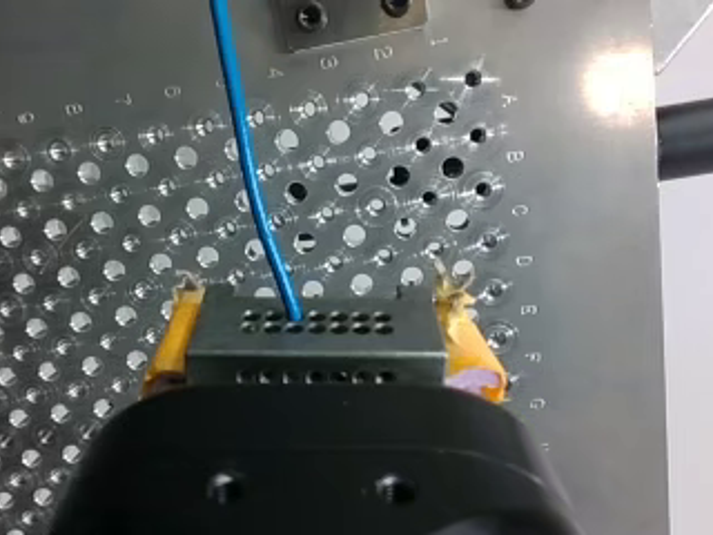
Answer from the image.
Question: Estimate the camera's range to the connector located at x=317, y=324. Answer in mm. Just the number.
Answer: 120

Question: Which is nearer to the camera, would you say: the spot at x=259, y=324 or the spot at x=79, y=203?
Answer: spot at x=259, y=324

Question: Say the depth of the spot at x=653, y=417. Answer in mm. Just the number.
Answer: 274

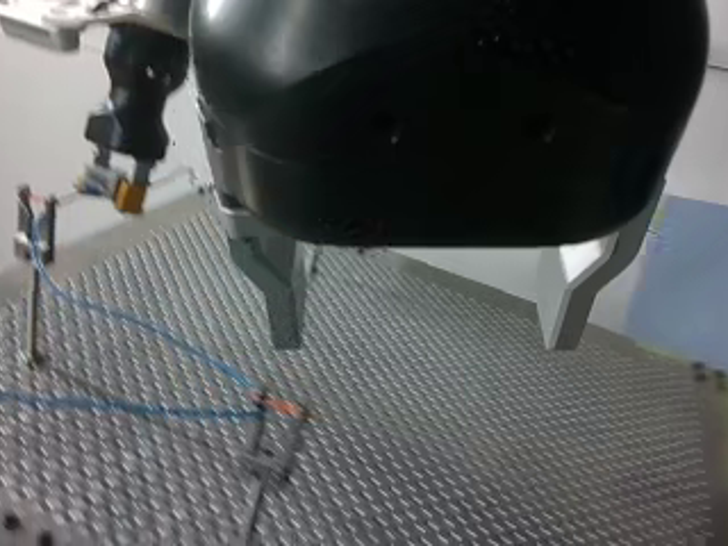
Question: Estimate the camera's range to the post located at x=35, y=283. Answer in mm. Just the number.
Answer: 595

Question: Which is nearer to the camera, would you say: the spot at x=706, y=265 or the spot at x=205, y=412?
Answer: spot at x=205, y=412

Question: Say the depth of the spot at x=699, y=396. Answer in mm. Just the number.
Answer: 880

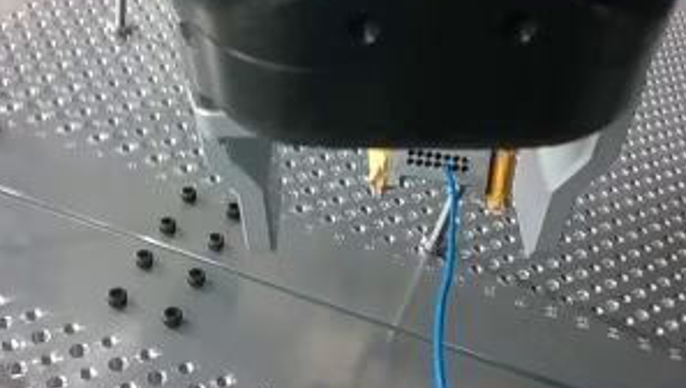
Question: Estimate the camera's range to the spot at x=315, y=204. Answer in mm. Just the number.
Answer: 463

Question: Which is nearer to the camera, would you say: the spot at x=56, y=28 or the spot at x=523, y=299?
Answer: spot at x=523, y=299

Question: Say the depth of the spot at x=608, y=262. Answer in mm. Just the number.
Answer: 493

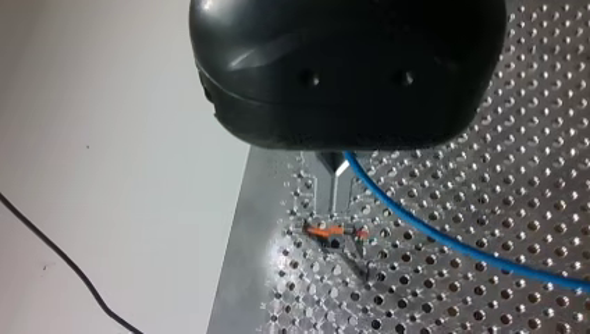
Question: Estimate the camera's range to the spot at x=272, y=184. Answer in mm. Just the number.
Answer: 434

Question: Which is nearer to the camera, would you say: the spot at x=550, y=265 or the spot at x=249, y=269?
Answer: spot at x=550, y=265

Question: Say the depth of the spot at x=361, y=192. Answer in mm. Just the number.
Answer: 407

